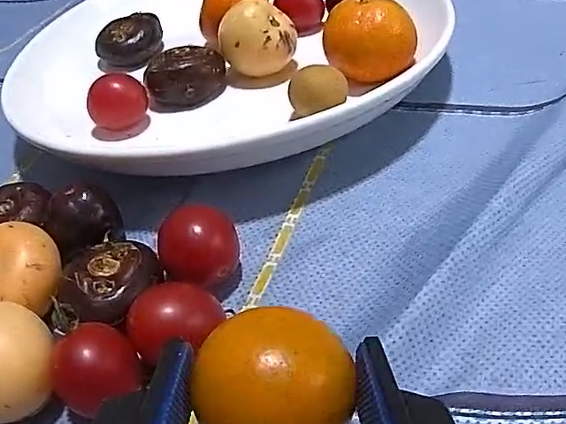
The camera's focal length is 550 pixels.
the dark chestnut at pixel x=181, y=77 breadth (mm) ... 42
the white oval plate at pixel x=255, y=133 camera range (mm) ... 198
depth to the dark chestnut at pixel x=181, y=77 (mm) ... 264
